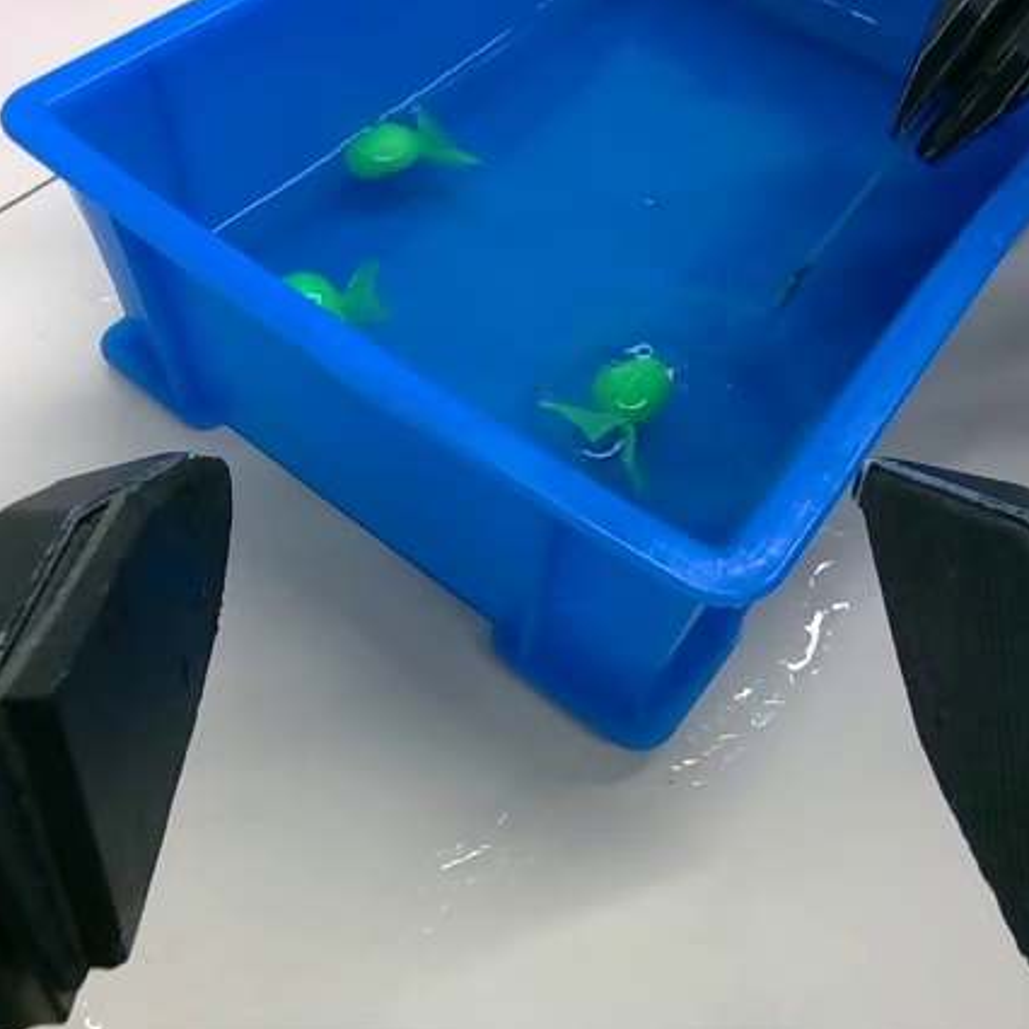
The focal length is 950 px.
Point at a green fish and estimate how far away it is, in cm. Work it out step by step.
Location: (631, 387)
Edge pixels: (594, 444), (665, 364)
Size in pixels = sqrt((665 - 594)^2 + (444 - 364)^2) = 107 px
Actual size: about 2.8 cm
Distance from the camera = focal length * actual size / size in pixels = 950 * 2.8 / 107 = 24.9 cm
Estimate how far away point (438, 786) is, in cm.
21.5
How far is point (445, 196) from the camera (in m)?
0.304
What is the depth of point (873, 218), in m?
0.304
